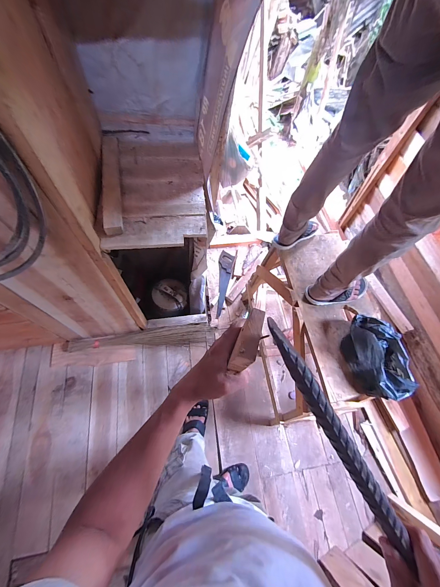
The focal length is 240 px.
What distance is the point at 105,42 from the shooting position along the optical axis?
721 mm

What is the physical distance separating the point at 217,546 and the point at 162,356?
1.162 metres

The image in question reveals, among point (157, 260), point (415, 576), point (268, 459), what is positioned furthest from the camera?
point (157, 260)

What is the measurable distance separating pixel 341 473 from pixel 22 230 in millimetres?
1595

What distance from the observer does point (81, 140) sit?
0.739 metres

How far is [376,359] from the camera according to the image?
738 mm

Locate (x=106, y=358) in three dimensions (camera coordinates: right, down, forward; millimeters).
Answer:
(-653, 370, 1390)

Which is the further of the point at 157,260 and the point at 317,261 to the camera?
the point at 157,260

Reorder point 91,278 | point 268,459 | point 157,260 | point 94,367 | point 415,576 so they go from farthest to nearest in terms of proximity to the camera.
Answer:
point 157,260
point 94,367
point 268,459
point 91,278
point 415,576

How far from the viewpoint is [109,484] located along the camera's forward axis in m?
0.315

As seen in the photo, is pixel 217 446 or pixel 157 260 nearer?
pixel 217 446

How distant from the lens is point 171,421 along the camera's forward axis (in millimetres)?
347

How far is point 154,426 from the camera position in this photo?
0.345 metres

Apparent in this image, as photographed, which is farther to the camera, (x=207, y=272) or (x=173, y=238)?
(x=207, y=272)

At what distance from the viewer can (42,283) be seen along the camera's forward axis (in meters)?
0.830

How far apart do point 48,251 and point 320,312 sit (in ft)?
2.964

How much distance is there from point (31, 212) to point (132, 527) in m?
0.598

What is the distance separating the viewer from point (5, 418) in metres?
1.251

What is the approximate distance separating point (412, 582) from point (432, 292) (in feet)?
4.356

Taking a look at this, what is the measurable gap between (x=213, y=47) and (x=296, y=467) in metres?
1.699

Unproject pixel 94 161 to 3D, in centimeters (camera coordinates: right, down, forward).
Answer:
(-43.3, -45.7, 83.5)

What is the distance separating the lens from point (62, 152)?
0.598 m

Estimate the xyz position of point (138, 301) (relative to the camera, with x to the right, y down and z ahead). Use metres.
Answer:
(-0.568, 0.054, 1.684)
